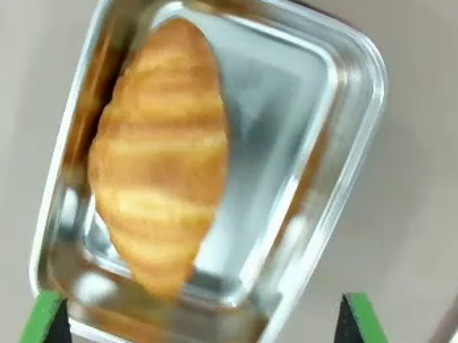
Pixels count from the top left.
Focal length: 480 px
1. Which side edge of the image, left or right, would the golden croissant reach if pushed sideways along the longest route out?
right
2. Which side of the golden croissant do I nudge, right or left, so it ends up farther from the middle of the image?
right
